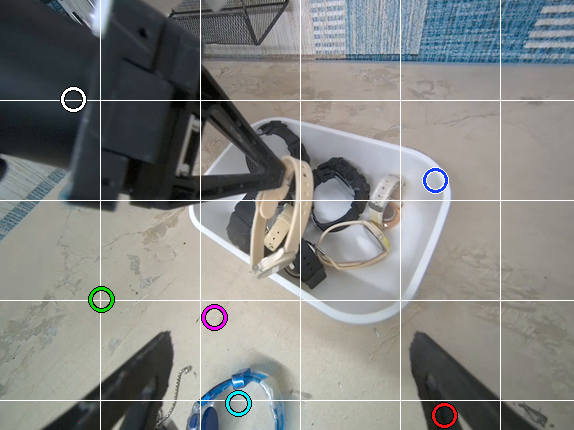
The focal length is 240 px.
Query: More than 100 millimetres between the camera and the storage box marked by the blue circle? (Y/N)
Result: Y
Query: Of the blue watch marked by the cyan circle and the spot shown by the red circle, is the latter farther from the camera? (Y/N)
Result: N
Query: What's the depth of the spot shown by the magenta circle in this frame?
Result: about 272 millimetres
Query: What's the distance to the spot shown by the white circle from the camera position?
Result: about 87 millimetres
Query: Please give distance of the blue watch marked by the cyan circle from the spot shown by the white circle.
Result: about 246 millimetres
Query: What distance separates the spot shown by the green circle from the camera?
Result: about 326 millimetres
